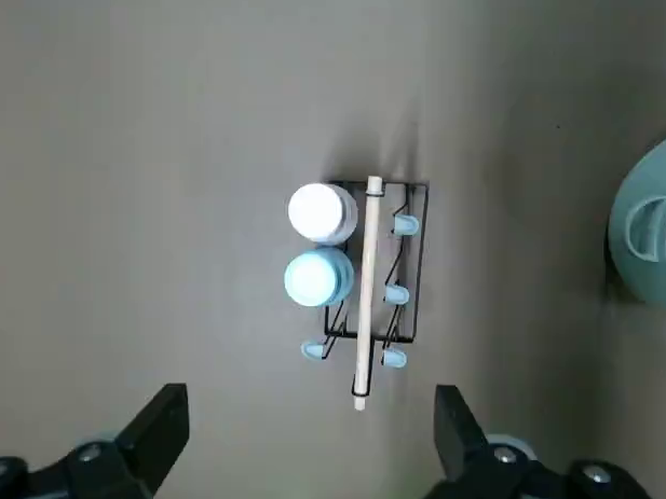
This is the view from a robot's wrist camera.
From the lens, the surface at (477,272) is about 584 mm away.
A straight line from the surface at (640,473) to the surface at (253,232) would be 667 mm long.
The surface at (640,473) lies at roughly 600 mm from the camera.
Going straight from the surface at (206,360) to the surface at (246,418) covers 115 mm.
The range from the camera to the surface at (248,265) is 622 mm.
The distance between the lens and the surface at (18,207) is 647 mm.
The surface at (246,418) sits 669 mm from the camera.
